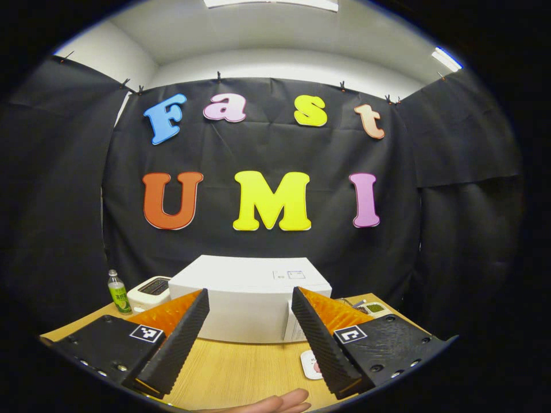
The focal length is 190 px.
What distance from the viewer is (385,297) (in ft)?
2.53

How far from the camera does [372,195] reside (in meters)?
0.82

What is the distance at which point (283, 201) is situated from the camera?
805 millimetres

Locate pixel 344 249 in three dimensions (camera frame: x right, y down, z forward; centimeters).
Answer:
(32.9, 22.7, 79.9)

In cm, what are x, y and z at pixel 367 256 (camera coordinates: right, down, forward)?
(46.3, 27.4, 80.5)

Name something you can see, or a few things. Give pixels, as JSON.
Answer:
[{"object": "tabletop", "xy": [246, 371]}]

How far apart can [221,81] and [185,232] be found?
98.6cm

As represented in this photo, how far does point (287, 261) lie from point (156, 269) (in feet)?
1.98

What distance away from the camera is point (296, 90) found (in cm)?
85.7

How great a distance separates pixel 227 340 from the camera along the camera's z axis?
35.7 cm

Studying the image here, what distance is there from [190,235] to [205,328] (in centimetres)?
47.8

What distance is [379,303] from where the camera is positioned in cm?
56.4

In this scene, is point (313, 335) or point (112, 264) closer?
point (313, 335)

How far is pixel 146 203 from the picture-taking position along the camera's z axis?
0.69m

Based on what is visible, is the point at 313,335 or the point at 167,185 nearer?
the point at 313,335

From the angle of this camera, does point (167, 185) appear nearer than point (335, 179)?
Yes

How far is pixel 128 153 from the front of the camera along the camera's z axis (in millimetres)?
670

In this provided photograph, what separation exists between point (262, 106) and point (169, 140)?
20.17 inches
